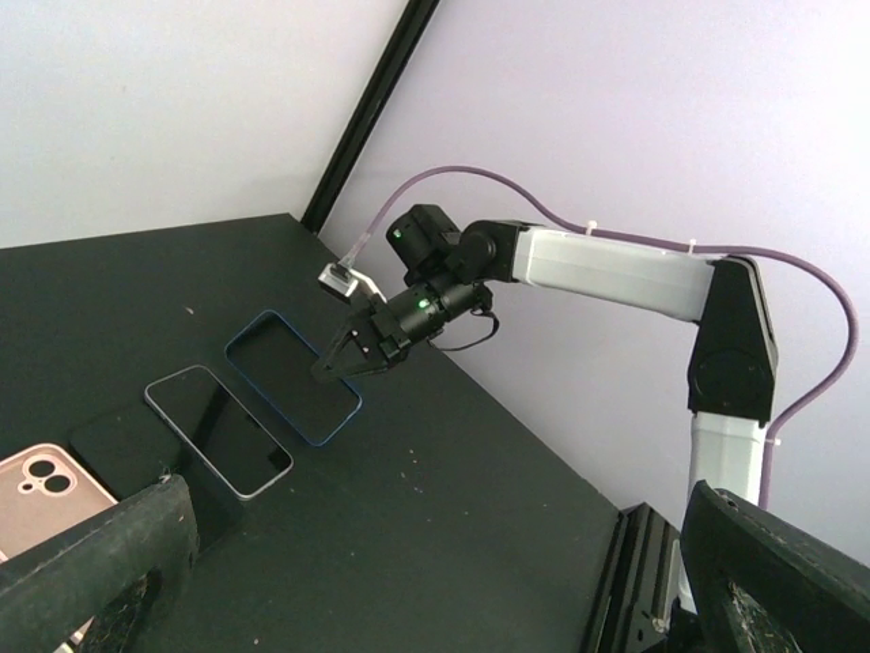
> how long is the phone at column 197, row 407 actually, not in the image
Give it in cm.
approximately 14.8 centimetres
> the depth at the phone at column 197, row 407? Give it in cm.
approximately 51.9 centimetres
